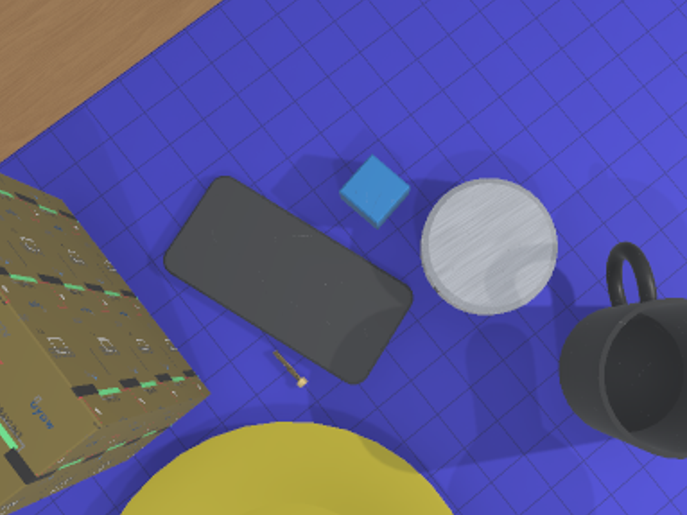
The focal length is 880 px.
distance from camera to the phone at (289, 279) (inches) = 22.4
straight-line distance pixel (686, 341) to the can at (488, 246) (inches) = 5.5
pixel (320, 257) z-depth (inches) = 22.4
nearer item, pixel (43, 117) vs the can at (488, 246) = can at (488, 246)
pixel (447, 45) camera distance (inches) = 23.1
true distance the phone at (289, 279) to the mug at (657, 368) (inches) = 9.6
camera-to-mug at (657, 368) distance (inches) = 21.8
